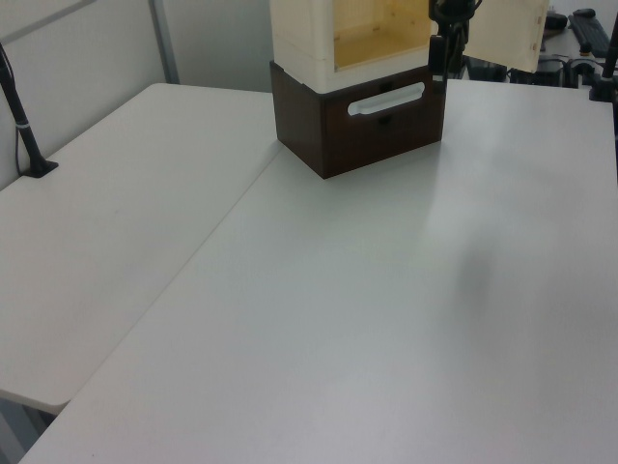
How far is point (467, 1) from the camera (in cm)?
93.0
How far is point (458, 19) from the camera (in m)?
0.94
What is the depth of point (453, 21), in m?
0.94
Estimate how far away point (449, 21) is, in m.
0.95
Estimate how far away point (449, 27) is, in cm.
95.1
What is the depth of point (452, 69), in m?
1.07
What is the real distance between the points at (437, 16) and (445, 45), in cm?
5.4
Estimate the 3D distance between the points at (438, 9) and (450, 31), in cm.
4.0
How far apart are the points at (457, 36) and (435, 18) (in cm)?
4.7
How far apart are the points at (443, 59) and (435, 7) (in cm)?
8.5
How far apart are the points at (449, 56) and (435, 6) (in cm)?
8.3
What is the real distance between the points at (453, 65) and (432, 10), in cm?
14.0
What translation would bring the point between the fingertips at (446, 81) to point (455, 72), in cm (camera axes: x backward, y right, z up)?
-2.8, 2.2, 2.5
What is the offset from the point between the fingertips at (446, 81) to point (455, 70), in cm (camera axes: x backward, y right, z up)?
-2.6, 2.2, 2.8
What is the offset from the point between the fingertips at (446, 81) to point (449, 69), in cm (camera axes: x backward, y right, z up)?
-3.0, 1.2, 3.1
